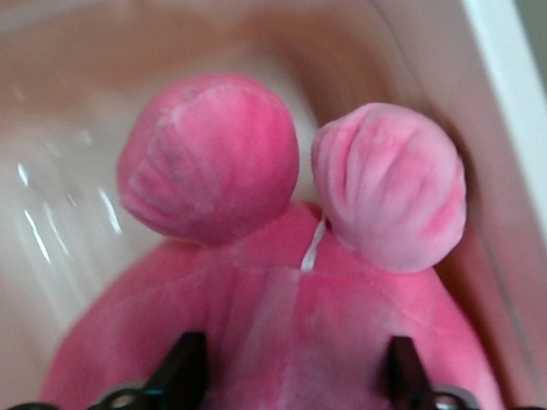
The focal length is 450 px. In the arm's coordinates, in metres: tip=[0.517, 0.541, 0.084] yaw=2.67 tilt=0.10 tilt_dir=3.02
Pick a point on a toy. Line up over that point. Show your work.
Toy: pixel (304, 296)
Spot straight below the gripper: (300, 357)
Gap right in the picture ≈ 0.002 m
Gap up in the picture ≈ 0.026 m
Picture right, in the arm's axes = (cos(yaw), sin(yaw)) = (cos(2.67), sin(2.67)) = (-0.891, 0.454)
Picture up, in the arm's axes = (-sin(yaw), cos(yaw)) = (-0.454, -0.891)
Move = gap right × picture right + gap up × picture up = 0.002 × (-0.891, 0.454) + 0.026 × (-0.454, -0.891) = (-0.014, -0.022) m
Goal = tip + move = (0.517, 0.541) + (-0.014, -0.022) = (0.503, 0.519) m
Distance to move = √((-0.014)² + (-0.022)²) = 0.026 m
Lined up to begin with (within 0.02 m)? 0.026 ≥ 0.02, so no
